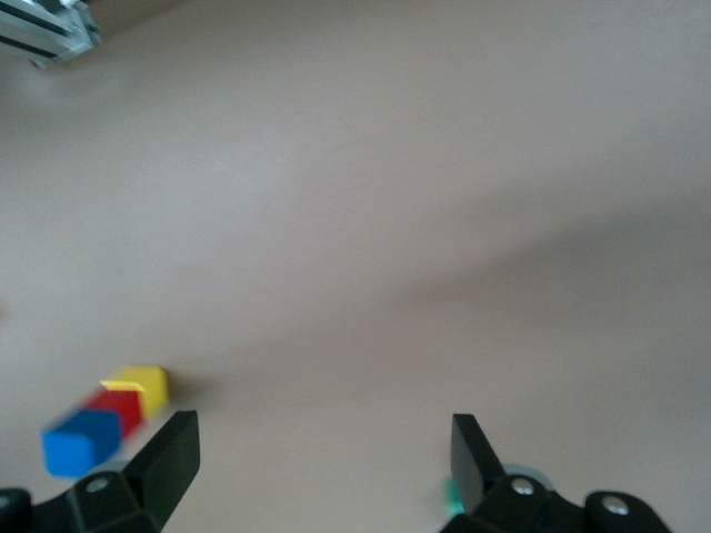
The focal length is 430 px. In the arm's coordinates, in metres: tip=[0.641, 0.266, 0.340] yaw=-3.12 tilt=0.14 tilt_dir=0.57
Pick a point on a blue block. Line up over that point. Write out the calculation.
Blue block: pixel (82, 439)
Where the gripper would land: (381, 264)
Gap right in the picture ≈ -0.290 m
Gap up in the picture ≈ -0.155 m
Picture right, in the arm's axes = (cos(yaw), sin(yaw)) = (cos(-3.12), sin(-3.12)) = (-1.000, -0.022)
Picture up, in the arm's axes = (-sin(yaw), cos(yaw)) = (0.022, -1.000)
Move = gap right × picture right + gap up × picture up = -0.290 × (-1.000, -0.022) + (-0.155) × (0.022, -1.000) = (0.287, 0.161) m
Target = tip + move = (0.641, 0.266) + (0.287, 0.161) = (0.928, 0.427) m
Length of the move = √(0.287² + 0.161²) = 0.329 m
Lined up to begin with (within 0.02 m)? 0.329 ≥ 0.02, so no
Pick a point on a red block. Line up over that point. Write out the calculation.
Red block: pixel (122, 402)
Where the gripper would land: (381, 264)
Gap right in the picture ≈ -0.293 m
Gap up in the picture ≈ -0.152 m
Picture right, in the arm's axes = (cos(yaw), sin(yaw)) = (cos(-3.12), sin(-3.12)) = (-1.000, -0.022)
Picture up, in the arm's axes = (-sin(yaw), cos(yaw)) = (0.022, -1.000)
Move = gap right × picture right + gap up × picture up = -0.293 × (-1.000, -0.022) + (-0.152) × (0.022, -1.000) = (0.290, 0.158) m
Target = tip + move = (0.641, 0.266) + (0.290, 0.158) = (0.931, 0.424) m
Length of the move = √(0.290² + 0.158²) = 0.330 m
Lined up to begin with (within 0.02 m)? 0.330 ≥ 0.02, so no
